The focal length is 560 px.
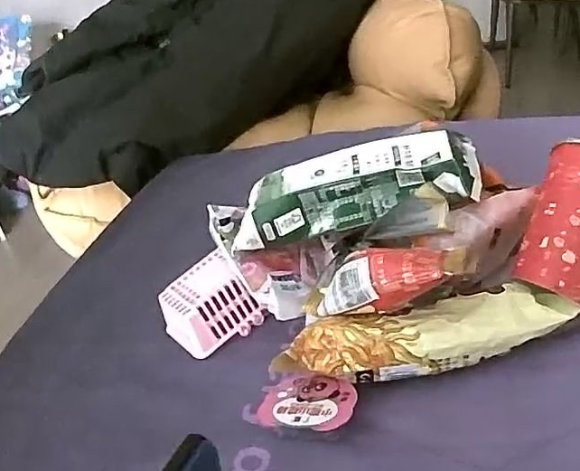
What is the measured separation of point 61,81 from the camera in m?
0.808

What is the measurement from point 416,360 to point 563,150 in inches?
5.63

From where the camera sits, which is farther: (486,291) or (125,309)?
(125,309)

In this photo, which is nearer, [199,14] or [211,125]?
[211,125]

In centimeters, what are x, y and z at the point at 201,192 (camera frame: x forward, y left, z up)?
(59.8, 9.6, 4.8)

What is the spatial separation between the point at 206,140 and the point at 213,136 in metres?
0.014

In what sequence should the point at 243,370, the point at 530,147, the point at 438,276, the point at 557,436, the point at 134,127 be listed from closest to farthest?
the point at 557,436 < the point at 438,276 < the point at 243,370 < the point at 530,147 < the point at 134,127

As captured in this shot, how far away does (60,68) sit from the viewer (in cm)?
82.0

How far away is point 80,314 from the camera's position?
45.4 cm

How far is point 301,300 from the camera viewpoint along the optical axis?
0.330 m

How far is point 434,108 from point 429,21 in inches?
4.88

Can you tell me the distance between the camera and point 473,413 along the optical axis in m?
0.256

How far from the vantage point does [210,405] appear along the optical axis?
31.5 centimetres

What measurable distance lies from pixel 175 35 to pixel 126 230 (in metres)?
0.473

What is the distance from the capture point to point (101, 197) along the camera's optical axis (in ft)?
2.467

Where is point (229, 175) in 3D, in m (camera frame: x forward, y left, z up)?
(0.617, 0.069, 0.067)

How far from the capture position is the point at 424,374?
0.273 metres
